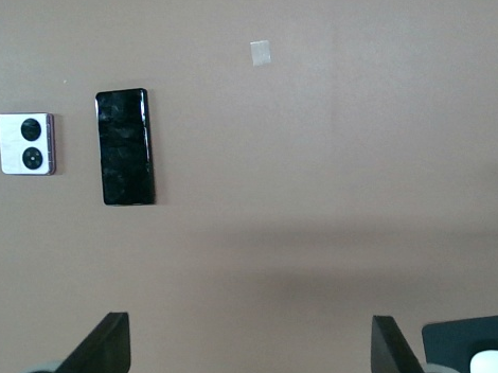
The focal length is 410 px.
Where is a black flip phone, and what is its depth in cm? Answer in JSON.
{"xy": [122, 110], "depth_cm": 55.8}
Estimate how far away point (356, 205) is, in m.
0.532
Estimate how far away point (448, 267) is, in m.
0.522
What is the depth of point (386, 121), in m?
0.517
